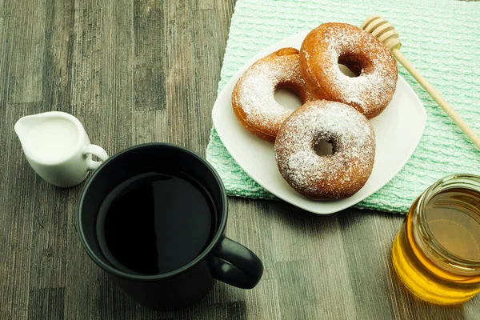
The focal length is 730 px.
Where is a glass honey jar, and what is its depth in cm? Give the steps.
Pixel: (442, 242)
Edges: (432, 302), (454, 174)
Size in pixels = sqrt((454 - 432)^2 + (302 - 174)^2) = 130 px
Physical size: about 9.6 cm
Distance from the camera = focal length * physical size / size in pixels = 730 * 9.6 / 130 = 53.9 cm
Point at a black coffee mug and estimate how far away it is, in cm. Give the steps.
Pixel: (194, 271)
Edges: (105, 162), (239, 287)
Size in pixels = sqrt((239 - 105)^2 + (287 - 162)^2) = 183 px
Physical size: about 12.1 cm
Distance from the camera = focal length * physical size / size in pixels = 730 * 12.1 / 183 = 48.3 cm
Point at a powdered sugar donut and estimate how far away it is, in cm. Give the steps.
Pixel: (326, 166)
Edges: (275, 147), (374, 153)
Size in pixels = sqrt((374 - 275)^2 + (153 - 147)^2) = 99 px
Physical size: about 7.7 cm
Distance from the camera = focal length * physical size / size in pixels = 730 * 7.7 / 99 = 56.8 cm
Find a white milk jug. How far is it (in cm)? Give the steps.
Pixel: (58, 147)
Edges: (20, 119), (89, 170)
Size in pixels = sqrt((89 - 20)^2 + (170 - 119)^2) = 86 px
Physical size: about 6.7 cm
Distance from the camera = focal length * physical size / size in pixels = 730 * 6.7 / 86 = 56.9 cm
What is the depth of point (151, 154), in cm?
49.1
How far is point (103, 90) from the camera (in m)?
0.636
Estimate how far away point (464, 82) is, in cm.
64.6
